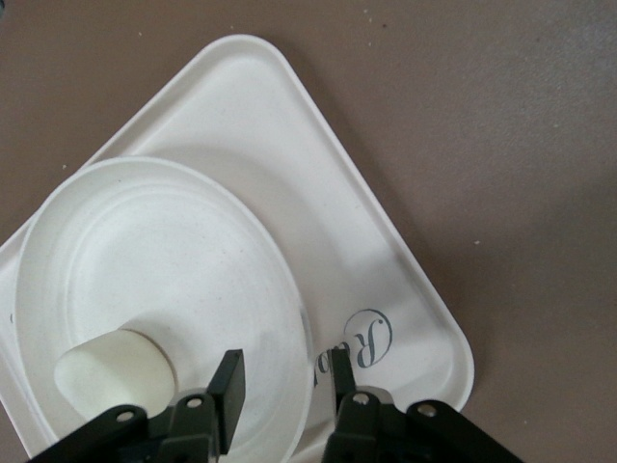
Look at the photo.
As shown by the wrist cam, the gripper reaches the plate at (165,251) in aim by moving up.
Relative to the end effector, the bun at (116,371) falls on the left.
In the gripper's forward direction, the gap from the tips to the plate at (165,251) measures 6.0 centimeters.
The alignment correction needed for the tray at (289,145) in the gripper frame is 0.0 centimeters right and 10.1 centimeters up.
The forward distance from the fingertips along the gripper's axis to the tray at (289,145) is 4.1 centimeters.
To aim directly at the bun at (116,371), the end effector must shift, in its own camera frame, down.
